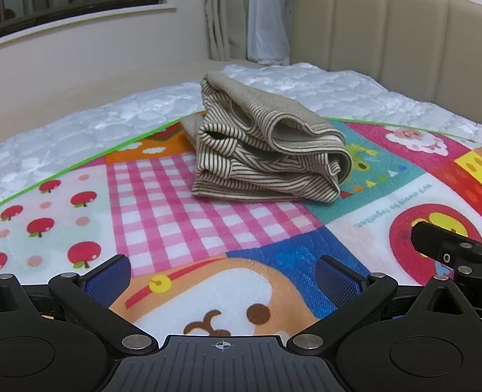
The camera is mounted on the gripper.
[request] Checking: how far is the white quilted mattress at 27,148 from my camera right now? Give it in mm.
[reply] approximately 410 mm
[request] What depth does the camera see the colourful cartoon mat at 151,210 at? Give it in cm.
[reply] approximately 27.2 cm
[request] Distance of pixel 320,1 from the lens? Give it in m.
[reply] approximately 0.784 m
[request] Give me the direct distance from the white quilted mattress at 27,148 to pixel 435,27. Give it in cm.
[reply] approximately 100.1 cm
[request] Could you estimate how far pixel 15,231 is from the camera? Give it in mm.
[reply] approximately 216 mm
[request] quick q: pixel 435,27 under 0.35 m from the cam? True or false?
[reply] false
